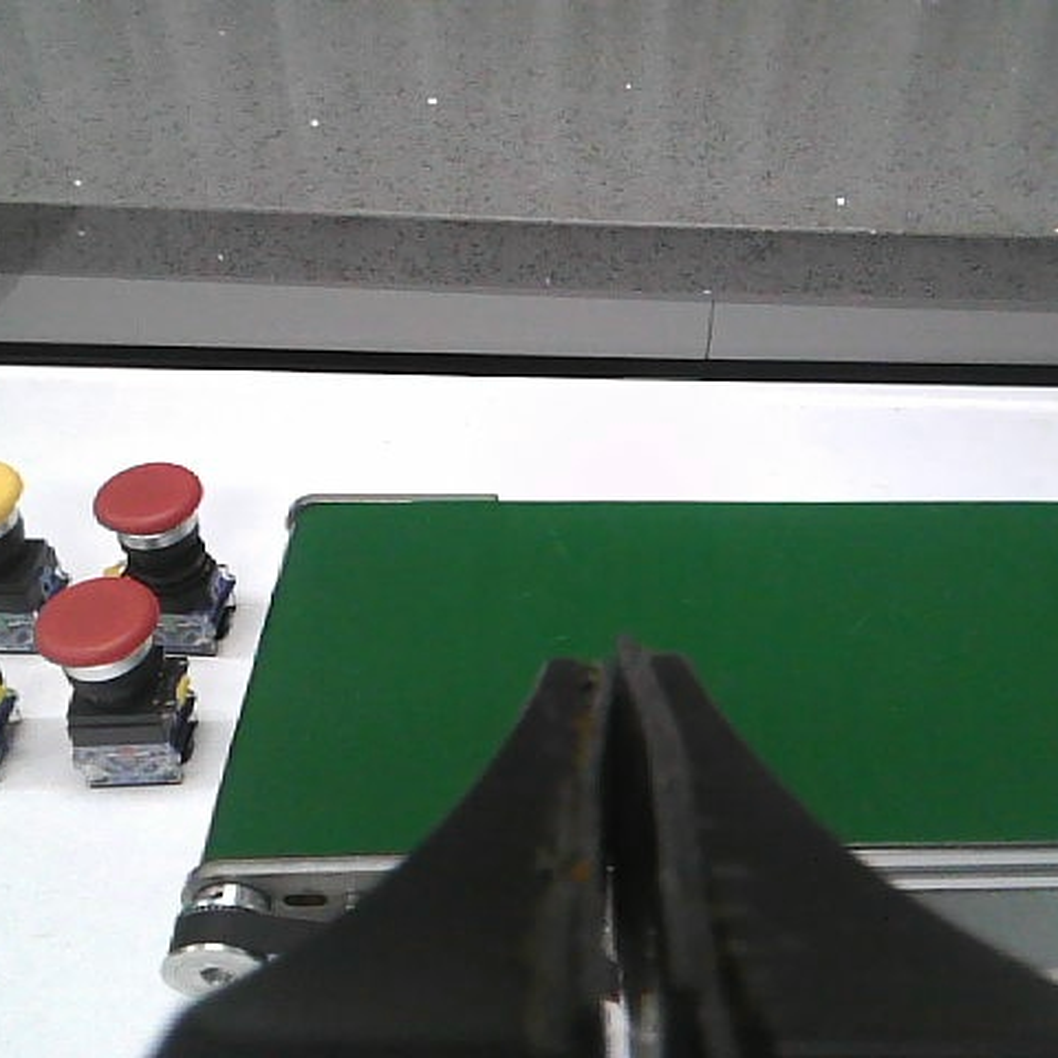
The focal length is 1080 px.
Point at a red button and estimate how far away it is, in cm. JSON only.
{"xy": [148, 497], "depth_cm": 40.3}
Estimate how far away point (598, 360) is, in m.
0.604
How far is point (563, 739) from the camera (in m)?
0.096
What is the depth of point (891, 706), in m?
0.347
